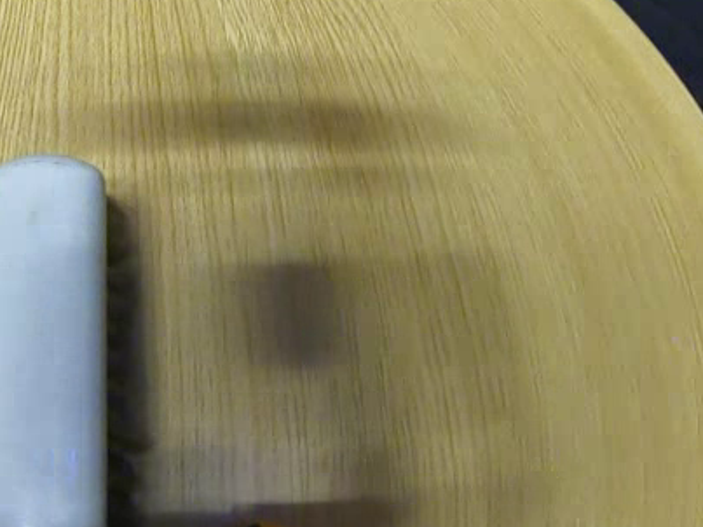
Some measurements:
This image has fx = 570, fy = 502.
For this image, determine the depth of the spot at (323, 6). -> Approximately 25.9 cm
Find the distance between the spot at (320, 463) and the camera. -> Approximately 16.1 cm
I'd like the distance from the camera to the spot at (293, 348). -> Approximately 17.5 cm
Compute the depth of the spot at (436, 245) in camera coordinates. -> Approximately 20.8 cm
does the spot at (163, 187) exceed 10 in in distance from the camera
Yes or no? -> No
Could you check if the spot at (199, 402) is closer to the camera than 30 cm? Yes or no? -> Yes
